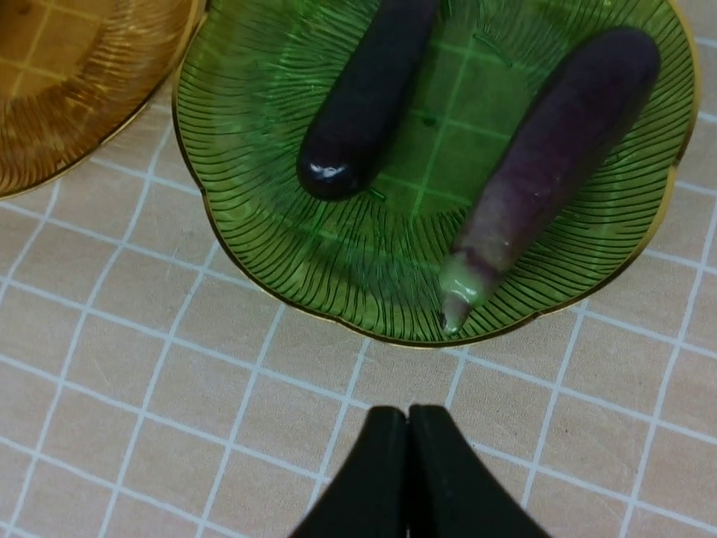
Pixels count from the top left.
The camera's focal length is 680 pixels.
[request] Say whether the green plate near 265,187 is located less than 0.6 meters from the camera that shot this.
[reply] yes
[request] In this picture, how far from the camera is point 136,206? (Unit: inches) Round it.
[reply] 15 inches
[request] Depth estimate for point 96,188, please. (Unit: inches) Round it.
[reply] 15 inches
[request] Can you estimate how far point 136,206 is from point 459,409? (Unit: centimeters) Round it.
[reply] 21 centimeters
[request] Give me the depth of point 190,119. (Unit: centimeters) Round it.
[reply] 35 centimeters
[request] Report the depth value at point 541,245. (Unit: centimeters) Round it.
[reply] 35 centimeters
